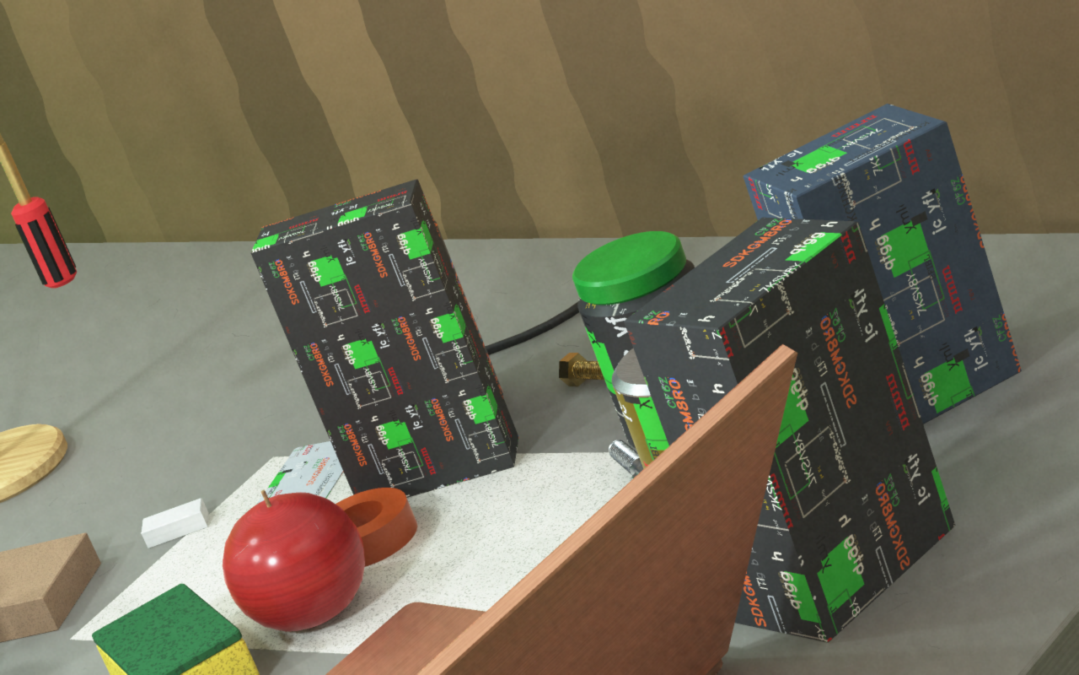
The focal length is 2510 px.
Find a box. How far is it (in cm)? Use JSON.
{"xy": [906, 244], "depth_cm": 136.2}
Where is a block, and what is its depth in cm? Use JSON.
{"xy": [174, 523], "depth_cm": 159.9}
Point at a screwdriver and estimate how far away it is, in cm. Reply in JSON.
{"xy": [38, 229], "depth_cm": 169.7}
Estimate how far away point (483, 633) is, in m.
0.962
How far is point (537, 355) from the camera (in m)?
1.671
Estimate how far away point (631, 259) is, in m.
1.442
